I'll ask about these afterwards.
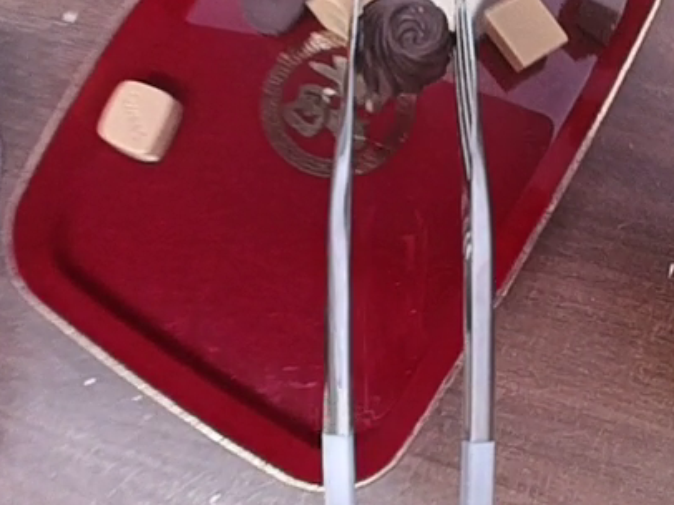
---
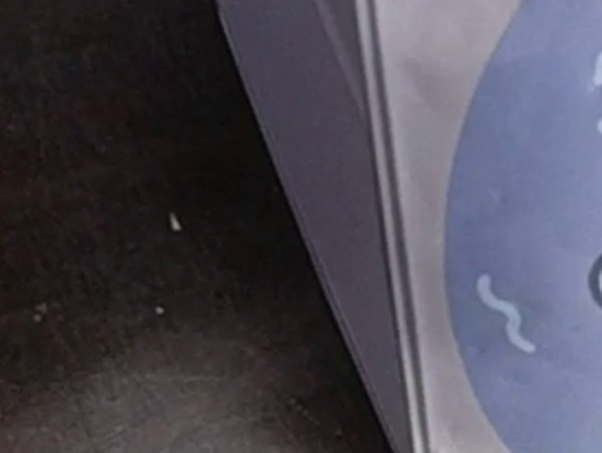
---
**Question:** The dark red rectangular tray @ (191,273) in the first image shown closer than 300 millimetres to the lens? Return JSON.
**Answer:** {"answer": true}

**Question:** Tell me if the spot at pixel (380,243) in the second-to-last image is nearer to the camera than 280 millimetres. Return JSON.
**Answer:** {"answer": true}

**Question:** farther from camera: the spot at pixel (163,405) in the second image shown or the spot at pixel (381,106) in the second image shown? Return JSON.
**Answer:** {"answer": "spot at pixel (163,405) in the second image shown"}

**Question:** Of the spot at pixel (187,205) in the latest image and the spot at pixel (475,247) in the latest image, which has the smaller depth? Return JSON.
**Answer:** {"answer": "spot at pixel (475,247) in the latest image"}

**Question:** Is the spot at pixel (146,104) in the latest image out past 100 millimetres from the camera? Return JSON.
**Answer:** {"answer": true}

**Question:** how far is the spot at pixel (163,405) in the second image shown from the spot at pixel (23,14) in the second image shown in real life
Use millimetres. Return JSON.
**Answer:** {"answer_mm": 99}

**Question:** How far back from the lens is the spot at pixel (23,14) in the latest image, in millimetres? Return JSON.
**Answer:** {"answer_mm": 163}

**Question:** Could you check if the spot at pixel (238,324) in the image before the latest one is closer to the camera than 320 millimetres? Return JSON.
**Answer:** {"answer": true}

